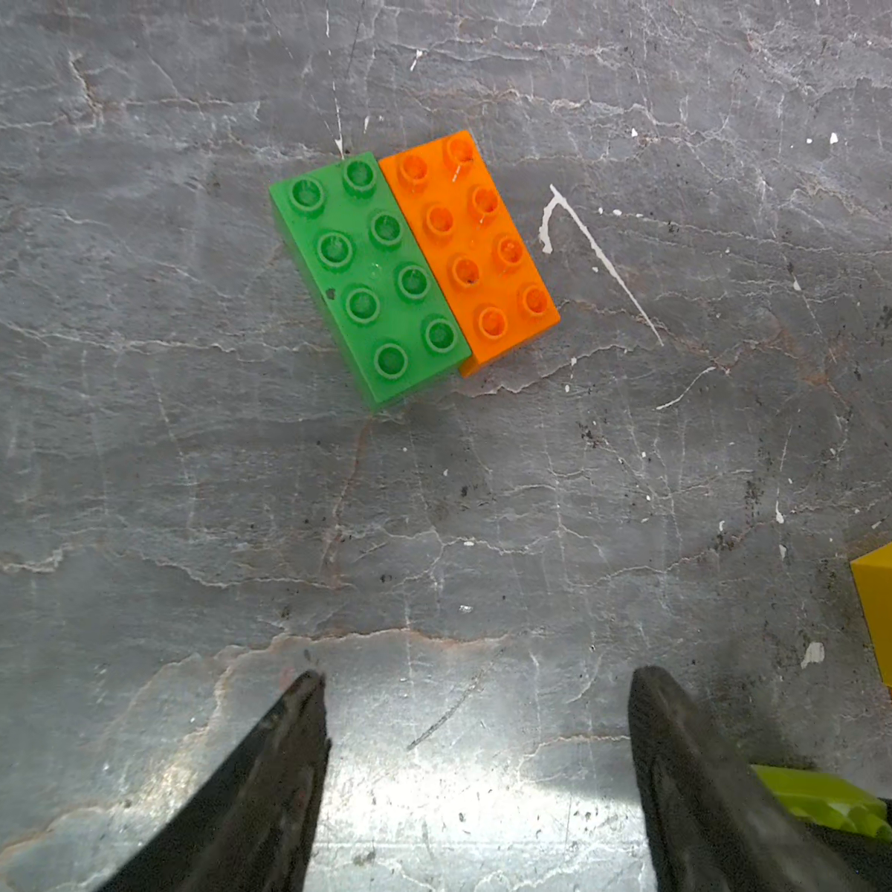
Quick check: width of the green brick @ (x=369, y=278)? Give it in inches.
1.3 in

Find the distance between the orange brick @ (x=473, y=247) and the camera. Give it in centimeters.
15.2 cm

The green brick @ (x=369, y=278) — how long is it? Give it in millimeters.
64 mm

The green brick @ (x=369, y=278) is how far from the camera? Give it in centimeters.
14.1 cm

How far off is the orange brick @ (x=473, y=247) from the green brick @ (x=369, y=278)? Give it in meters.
0.033 m

